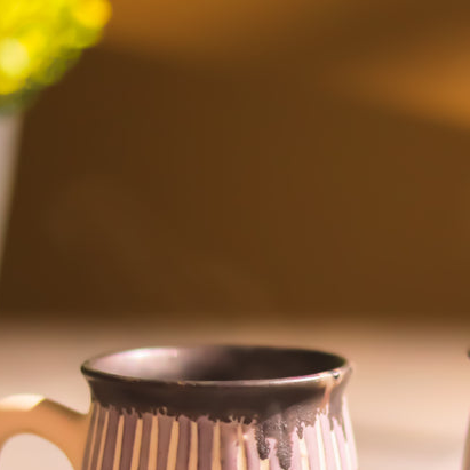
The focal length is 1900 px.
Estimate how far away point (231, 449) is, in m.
0.494
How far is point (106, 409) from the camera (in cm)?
50.5
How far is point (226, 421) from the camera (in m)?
0.493
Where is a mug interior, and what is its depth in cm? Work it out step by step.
Position in the image: (213, 364)
Opposite edges: (82, 366), (345, 364)
Span in the image = √((345 − 82)² + (366 − 364)²) = 263 px
True span ≈ 7.6 cm
Depth = focal length × true span ÷ span in the image = 1900 × 7.6 ÷ 263 = 54.9 cm
